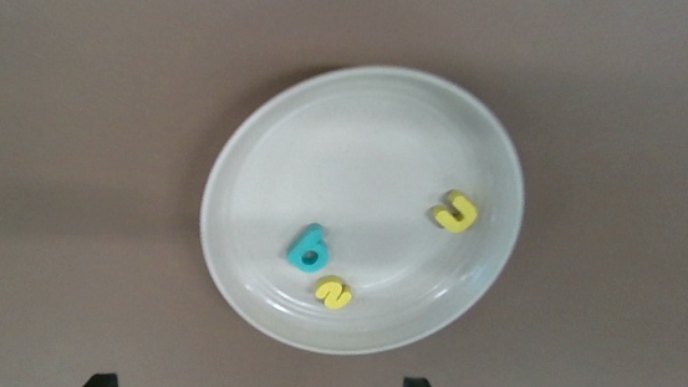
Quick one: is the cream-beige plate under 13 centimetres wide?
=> No.
